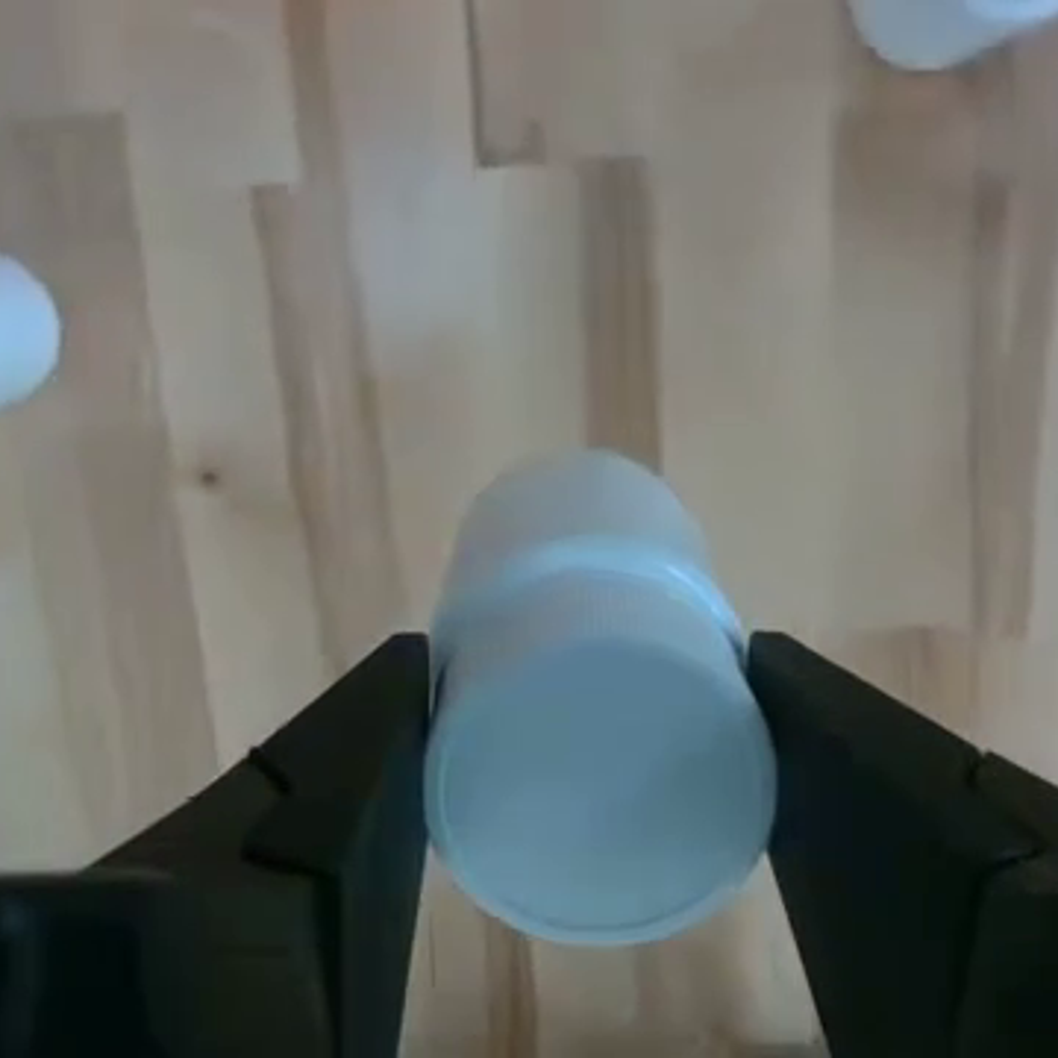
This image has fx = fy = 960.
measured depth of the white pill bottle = 9.3 cm
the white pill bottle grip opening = 3.1 cm
